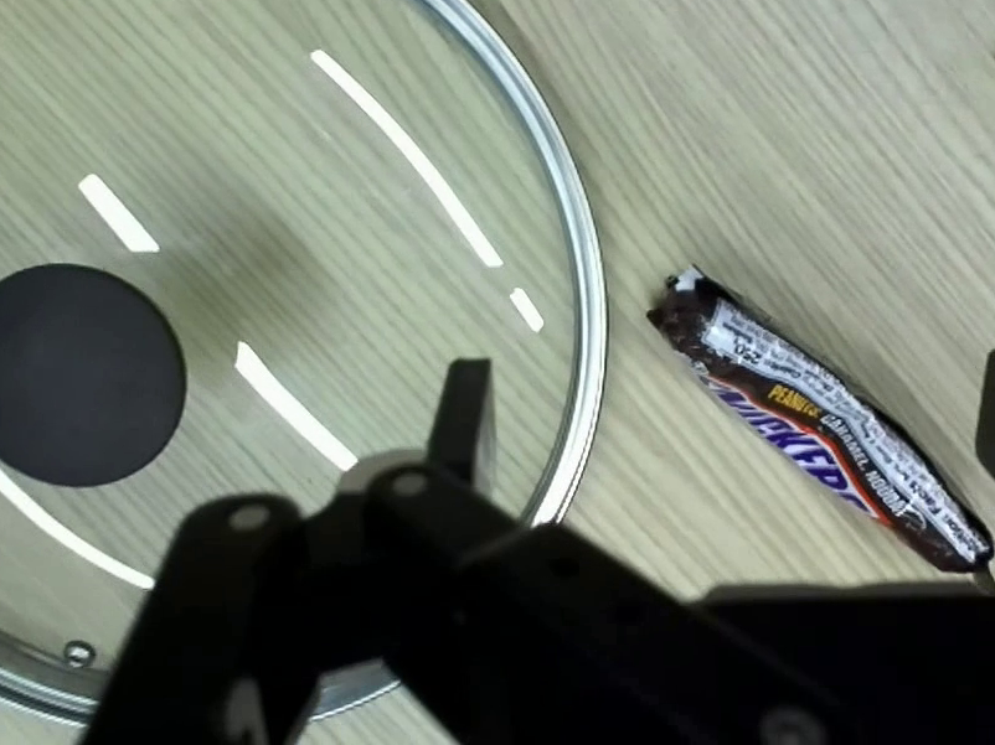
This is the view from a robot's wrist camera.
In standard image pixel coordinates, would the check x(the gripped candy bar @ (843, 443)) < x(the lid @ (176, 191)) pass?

no

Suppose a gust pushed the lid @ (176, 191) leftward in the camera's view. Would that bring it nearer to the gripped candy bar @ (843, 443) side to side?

no

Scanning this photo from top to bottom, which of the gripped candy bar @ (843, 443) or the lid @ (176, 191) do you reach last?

the gripped candy bar

